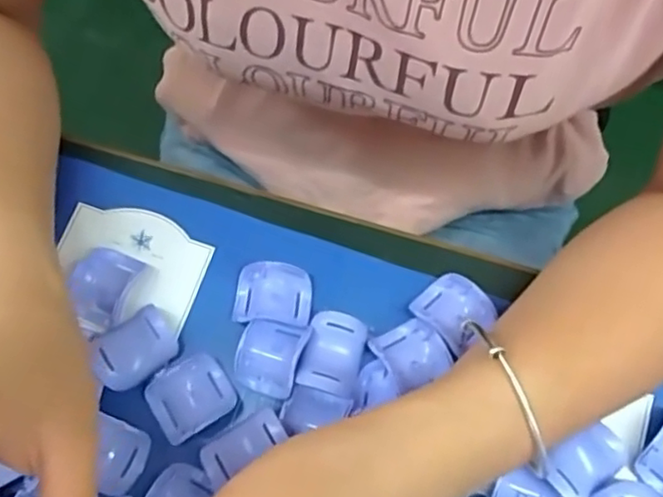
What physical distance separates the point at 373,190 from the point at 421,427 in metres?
0.214

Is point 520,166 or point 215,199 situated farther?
point 520,166

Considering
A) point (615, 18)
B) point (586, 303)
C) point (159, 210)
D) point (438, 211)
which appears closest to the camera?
point (615, 18)

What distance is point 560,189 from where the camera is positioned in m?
0.449

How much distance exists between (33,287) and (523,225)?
34.4 centimetres

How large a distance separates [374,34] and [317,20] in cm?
2.4

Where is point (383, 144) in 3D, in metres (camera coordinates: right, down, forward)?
(0.033, -0.065, 0.406)

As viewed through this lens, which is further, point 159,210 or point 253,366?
point 159,210

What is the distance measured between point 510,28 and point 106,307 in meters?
0.225

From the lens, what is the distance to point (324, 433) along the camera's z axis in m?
0.235

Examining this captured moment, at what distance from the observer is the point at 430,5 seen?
0.236 m

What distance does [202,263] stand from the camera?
0.338 metres

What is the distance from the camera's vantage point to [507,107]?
0.857ft

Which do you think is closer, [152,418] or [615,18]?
[615,18]

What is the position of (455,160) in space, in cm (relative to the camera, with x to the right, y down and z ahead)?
(7.7, -5.5, 40.5)

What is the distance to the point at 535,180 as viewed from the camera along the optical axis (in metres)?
0.438

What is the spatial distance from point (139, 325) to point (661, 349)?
0.775ft

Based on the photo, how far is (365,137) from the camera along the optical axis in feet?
1.337

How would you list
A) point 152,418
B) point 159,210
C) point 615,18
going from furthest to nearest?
point 159,210
point 152,418
point 615,18

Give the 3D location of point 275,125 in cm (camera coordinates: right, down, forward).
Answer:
(-3.7, -8.2, 43.0)

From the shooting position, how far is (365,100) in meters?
0.289

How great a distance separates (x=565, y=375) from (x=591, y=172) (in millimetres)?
258

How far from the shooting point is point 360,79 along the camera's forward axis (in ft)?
0.908
